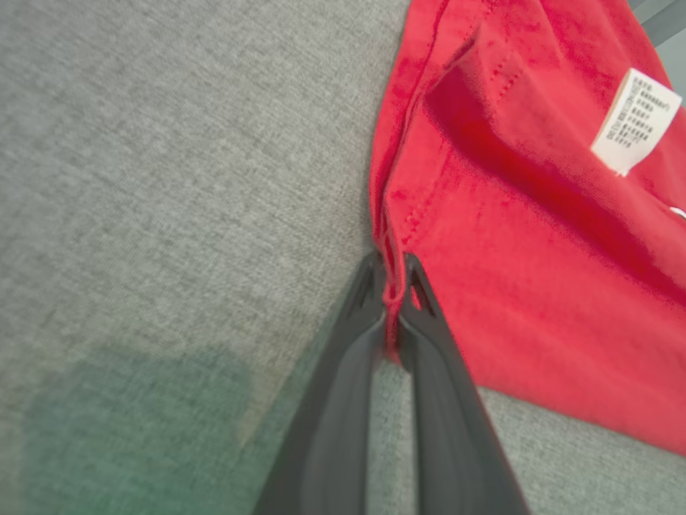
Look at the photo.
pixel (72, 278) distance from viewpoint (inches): 3.1
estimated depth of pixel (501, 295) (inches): 4.3
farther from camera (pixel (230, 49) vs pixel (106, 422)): pixel (230, 49)
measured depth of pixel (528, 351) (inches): 4.2
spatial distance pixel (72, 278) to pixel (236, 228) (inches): 1.4
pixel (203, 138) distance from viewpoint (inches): 3.6
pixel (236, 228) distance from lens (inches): 3.6
